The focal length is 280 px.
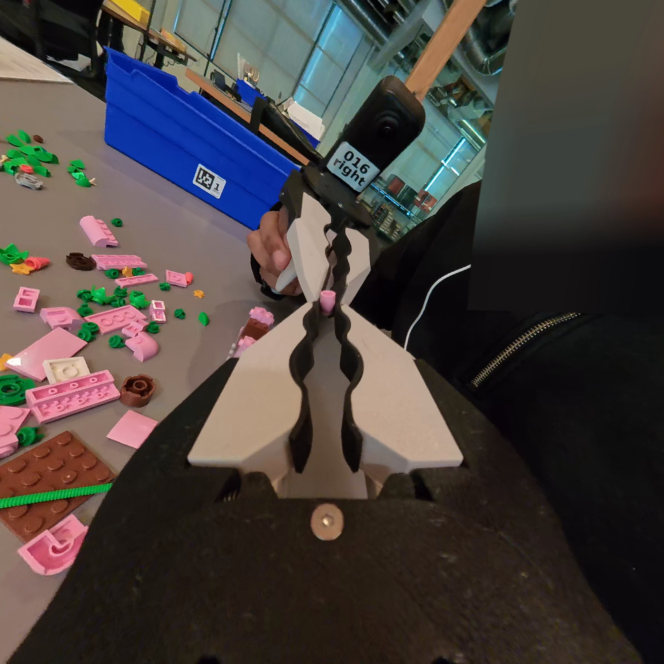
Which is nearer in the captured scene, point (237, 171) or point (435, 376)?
point (435, 376)

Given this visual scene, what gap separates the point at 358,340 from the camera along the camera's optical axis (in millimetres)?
104

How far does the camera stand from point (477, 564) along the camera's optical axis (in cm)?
4.5

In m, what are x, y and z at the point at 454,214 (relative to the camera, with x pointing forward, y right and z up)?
(0.313, 0.138, 0.132)

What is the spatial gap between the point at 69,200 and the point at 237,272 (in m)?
0.156

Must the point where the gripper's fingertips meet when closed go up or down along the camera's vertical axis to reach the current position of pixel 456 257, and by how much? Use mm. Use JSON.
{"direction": "up", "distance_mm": 60}

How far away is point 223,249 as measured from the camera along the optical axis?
355 mm

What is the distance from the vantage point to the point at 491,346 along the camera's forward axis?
0.751 feet

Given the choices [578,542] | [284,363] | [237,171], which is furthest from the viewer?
[237,171]

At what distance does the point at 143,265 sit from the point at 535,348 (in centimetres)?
31.5

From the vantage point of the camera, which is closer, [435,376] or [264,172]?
[435,376]

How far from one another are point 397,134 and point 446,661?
0.265 m

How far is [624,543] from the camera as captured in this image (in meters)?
0.144

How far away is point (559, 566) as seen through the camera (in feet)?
0.158

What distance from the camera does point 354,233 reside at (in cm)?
22.0

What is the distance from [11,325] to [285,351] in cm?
16.8

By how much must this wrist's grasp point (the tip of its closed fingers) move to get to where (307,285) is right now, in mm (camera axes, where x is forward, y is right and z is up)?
(8, -14, 13)

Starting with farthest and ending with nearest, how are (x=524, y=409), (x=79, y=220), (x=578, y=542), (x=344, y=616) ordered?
(x=79, y=220)
(x=524, y=409)
(x=578, y=542)
(x=344, y=616)

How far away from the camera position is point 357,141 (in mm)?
224

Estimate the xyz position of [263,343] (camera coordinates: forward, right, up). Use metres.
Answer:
(0.102, -0.025, -0.004)

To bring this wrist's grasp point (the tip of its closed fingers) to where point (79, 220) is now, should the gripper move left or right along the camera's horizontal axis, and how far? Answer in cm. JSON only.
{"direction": "left", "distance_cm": 22.0}

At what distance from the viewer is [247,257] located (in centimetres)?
37.7

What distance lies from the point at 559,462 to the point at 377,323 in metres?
0.275

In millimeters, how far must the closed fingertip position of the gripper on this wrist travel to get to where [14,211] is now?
255

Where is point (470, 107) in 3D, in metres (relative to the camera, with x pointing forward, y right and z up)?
(4.404, 2.195, 3.546)

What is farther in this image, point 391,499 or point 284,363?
point 284,363

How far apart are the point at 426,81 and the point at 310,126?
102.0 centimetres
